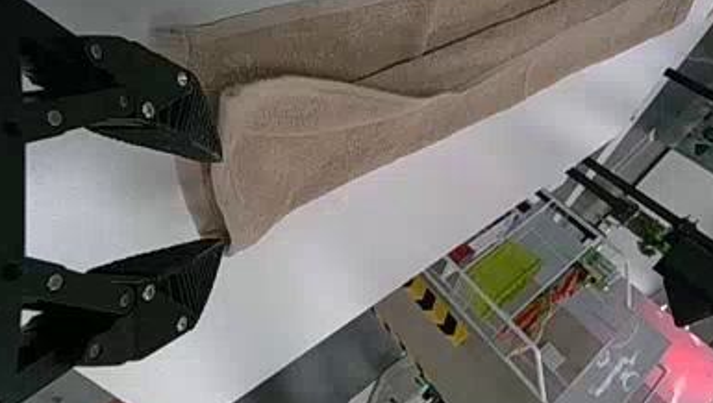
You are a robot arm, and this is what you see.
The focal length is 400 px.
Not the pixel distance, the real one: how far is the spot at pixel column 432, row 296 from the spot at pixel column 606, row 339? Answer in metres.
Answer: 1.029m
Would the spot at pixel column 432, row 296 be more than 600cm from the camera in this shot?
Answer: Nope
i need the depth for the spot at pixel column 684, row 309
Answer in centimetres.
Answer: 199.3cm
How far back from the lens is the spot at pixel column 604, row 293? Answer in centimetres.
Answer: 217.6cm
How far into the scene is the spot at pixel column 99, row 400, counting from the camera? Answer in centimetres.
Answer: 188.6cm
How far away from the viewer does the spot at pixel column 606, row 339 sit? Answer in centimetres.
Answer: 230.8cm
